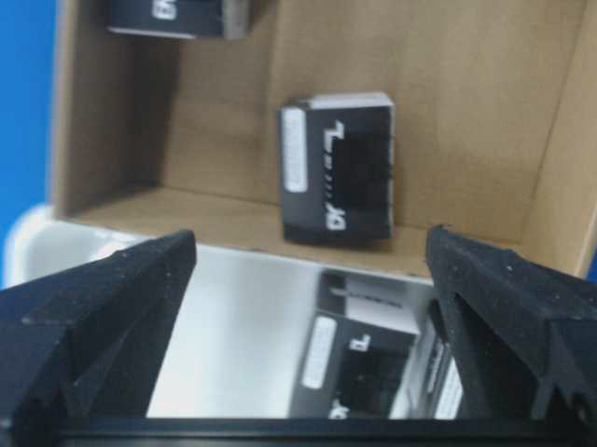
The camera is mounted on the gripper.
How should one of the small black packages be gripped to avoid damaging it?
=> Gently, by its opposite sides
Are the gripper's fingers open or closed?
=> The gripper is open, with its two fingers spread wide apart.
closer to camera: point <372, 139> or point <220, 66>?
=> Point <372, 139> is closer to the camera.
Which one is closer up, point <120, 309> or the box near <337, 169>?
=> The nearer one is point <120, 309>.
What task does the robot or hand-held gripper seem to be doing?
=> It seems to be picking up small black boxes and moving them between a cardboard container and a white one.
Estimate the distance between the camera and point <401, 305>.
=> The camera is 11.4 inches from point <401, 305>.
